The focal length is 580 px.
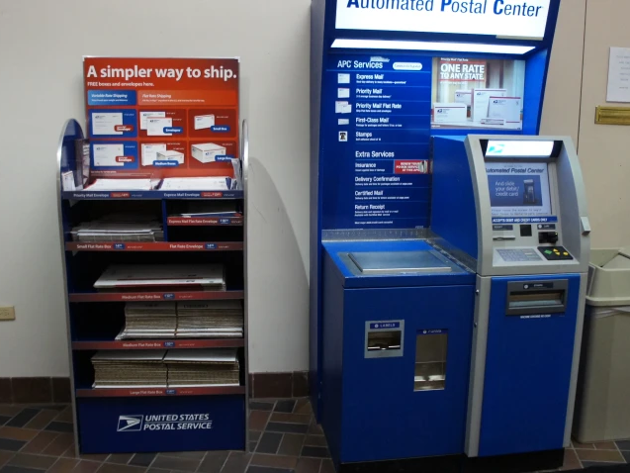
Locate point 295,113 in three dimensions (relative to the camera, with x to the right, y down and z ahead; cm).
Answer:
(-11, -68, 320)

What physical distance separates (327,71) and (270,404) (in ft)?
6.29

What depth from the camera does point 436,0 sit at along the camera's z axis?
2700 mm

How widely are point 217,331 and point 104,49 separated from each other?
1.58 m

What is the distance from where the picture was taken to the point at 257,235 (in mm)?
3322

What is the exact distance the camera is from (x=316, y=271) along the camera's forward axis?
3.07m

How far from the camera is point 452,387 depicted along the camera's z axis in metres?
2.63

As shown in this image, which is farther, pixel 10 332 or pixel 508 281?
pixel 10 332

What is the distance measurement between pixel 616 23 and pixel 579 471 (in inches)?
99.6

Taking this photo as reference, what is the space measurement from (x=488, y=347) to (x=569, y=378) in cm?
46

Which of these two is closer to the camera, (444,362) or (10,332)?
(444,362)

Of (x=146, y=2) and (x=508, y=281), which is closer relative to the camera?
(x=508, y=281)

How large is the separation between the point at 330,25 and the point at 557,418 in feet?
6.88

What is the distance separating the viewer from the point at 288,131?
322cm

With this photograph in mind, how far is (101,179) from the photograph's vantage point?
3.07 metres

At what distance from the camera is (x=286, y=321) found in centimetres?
343

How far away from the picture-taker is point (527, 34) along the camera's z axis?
9.22 ft

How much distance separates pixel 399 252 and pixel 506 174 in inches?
24.4

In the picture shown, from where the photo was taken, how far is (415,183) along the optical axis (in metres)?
3.07

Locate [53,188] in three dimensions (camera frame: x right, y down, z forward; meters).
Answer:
(-1.42, -0.26, 3.19)

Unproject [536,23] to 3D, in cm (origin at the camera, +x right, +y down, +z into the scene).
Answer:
(107, -103, 281)
